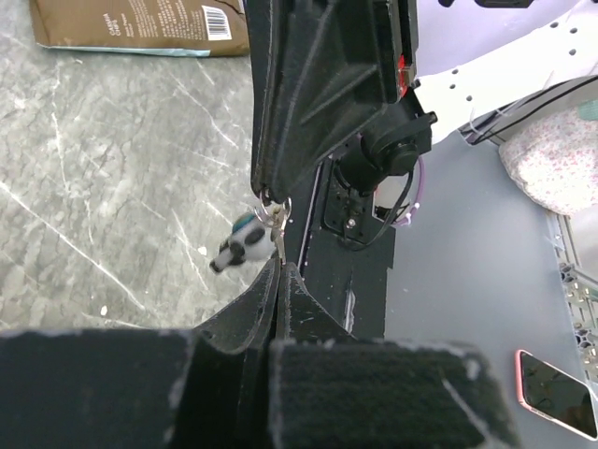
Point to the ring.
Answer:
(271, 214)

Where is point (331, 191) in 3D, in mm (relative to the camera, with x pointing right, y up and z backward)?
(44, 47, -485)

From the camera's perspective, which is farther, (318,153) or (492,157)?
(492,157)

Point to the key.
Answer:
(278, 244)

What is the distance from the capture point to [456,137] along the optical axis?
0.71 meters

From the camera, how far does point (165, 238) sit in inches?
14.55

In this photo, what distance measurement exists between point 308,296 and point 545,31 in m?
0.42

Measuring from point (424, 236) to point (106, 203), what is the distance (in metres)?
0.42

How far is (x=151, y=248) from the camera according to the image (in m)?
0.36

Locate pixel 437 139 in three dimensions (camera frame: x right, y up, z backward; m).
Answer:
(0.159, 0.099, -0.415)

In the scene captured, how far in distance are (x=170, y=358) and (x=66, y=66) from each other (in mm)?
485

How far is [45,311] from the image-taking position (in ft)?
0.97

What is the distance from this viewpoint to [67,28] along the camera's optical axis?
0.40 m

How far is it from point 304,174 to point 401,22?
0.269ft

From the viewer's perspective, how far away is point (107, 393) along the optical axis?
0.101ft

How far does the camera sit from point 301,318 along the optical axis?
0.288 feet

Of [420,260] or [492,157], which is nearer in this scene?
[420,260]

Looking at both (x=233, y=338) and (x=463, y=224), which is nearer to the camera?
(x=233, y=338)

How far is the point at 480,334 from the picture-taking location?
1.656ft
